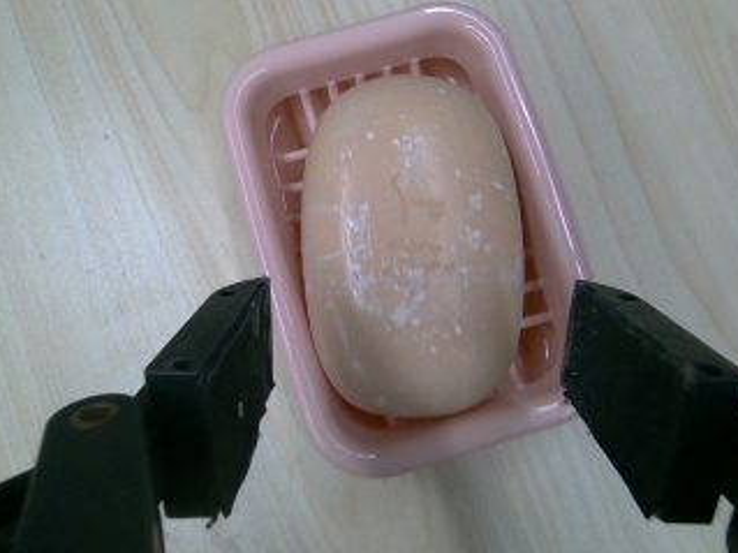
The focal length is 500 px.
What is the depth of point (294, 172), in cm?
15.0
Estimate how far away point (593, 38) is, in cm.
17.7
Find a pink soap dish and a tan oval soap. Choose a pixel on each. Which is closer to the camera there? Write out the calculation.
Pink soap dish: pixel (436, 40), depth ~ 14.5 cm
Tan oval soap: pixel (412, 239), depth ~ 12.4 cm
Comparison: 12.4 < 14.5
Closer to the camera: tan oval soap
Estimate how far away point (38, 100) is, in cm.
17.3
